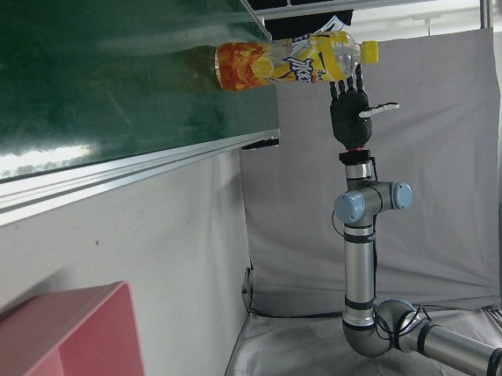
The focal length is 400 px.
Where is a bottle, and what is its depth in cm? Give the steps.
Pixel: (328, 55)
Edges: (294, 39), (298, 80)
Apparent span = √((298 - 294)² + (80 - 39)²) = 41 px
Physical span ≈ 5.5 cm
Distance = focal length · physical span / apparent span = 400 · 5.5 / 41 = 53.7 cm
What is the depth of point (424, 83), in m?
1.406
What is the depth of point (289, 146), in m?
1.489
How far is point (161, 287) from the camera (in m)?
0.785
